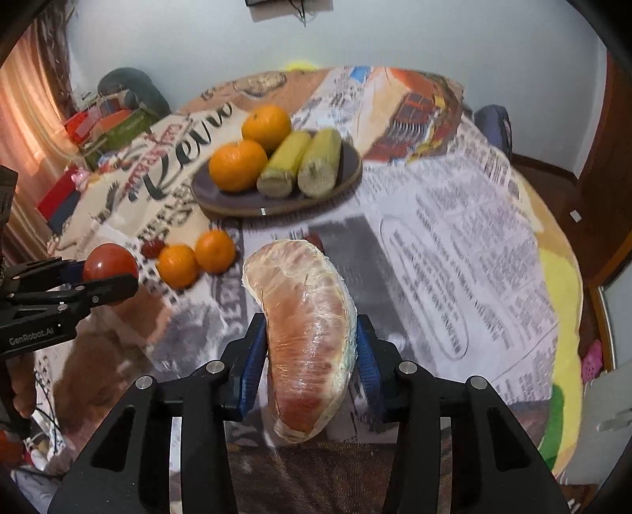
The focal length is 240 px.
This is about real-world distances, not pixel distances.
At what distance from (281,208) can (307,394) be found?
149mm

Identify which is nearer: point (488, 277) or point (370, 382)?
point (370, 382)

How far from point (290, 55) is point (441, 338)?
139.0cm

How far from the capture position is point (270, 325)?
4.16 inches

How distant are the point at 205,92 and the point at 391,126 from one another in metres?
0.482

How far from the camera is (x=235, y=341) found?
9.2cm

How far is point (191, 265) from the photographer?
7.02 inches

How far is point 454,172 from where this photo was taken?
227 mm

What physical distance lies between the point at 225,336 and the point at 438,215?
0.202 meters

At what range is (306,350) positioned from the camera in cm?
9.3

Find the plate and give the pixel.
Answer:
(221, 201)

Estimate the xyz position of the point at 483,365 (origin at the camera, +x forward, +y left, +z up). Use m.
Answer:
(0.115, -0.111, -0.066)

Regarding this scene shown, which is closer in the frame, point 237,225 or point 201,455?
point 201,455

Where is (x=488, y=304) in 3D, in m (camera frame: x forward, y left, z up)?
(0.138, -0.129, -0.030)

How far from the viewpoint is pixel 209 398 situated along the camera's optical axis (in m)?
0.060

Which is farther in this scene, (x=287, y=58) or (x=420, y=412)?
(x=287, y=58)

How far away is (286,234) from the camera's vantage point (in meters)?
0.208

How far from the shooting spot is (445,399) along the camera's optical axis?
2.36 inches
